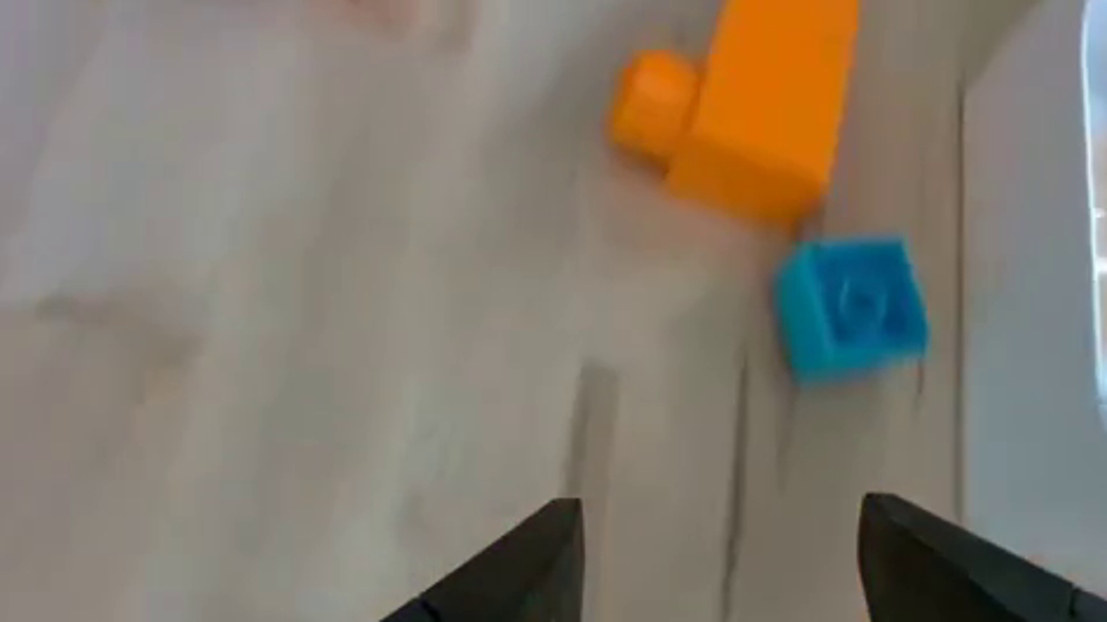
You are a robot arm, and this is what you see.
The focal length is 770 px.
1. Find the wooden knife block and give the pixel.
I don't see the wooden knife block anywhere in the frame.
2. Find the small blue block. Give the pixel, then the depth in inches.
x=850, y=302, 8 in
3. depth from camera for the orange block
Looks like 8 in.
